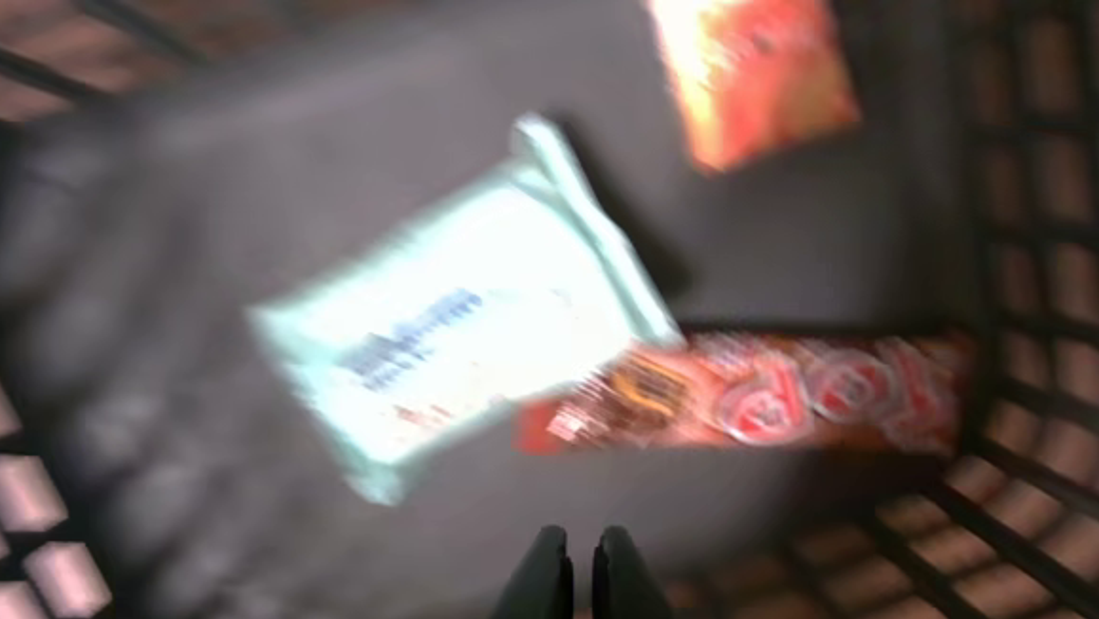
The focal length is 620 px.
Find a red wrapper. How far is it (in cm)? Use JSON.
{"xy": [746, 390], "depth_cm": 23.3}
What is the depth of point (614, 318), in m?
0.220
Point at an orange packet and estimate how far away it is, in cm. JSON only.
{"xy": [754, 65], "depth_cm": 20.3}
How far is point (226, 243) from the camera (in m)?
0.223
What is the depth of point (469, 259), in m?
0.209
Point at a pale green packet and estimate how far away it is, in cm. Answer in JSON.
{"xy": [498, 300], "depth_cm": 21.4}
